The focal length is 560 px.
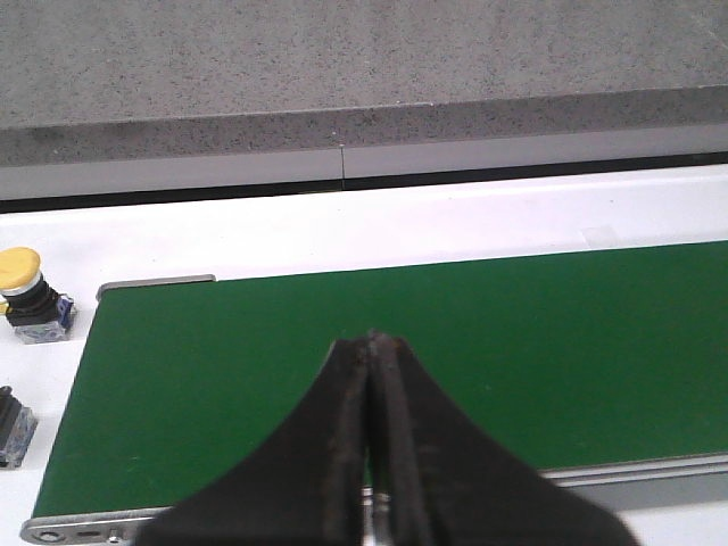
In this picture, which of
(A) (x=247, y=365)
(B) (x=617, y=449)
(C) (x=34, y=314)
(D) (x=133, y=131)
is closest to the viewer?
(B) (x=617, y=449)

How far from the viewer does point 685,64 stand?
53.5 centimetres

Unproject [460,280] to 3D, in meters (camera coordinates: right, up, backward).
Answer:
(0.065, -0.022, -0.382)

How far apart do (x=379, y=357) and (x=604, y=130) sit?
49.4 centimetres

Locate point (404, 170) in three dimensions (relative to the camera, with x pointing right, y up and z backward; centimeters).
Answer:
(3.9, 7.7, -55.0)

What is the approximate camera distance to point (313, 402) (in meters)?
0.085

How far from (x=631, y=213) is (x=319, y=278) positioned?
315mm

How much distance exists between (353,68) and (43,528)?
0.427m

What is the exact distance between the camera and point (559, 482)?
28.9 cm

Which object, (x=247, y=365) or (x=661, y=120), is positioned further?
(x=661, y=120)

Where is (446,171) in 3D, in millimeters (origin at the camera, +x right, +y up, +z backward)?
(81, 76, -556)

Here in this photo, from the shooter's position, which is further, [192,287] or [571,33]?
[571,33]

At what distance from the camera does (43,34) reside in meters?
0.593

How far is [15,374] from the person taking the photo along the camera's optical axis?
41.4cm

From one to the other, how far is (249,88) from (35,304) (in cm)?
25.1

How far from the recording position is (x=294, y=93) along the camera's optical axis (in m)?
0.502

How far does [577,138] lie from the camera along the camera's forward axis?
1.755ft

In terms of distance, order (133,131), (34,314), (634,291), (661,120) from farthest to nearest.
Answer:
(661,120), (133,131), (34,314), (634,291)

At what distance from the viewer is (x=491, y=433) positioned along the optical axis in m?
0.303

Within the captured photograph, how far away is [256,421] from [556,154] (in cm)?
39.1

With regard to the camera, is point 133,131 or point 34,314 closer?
point 34,314

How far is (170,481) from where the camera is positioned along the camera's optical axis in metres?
0.291
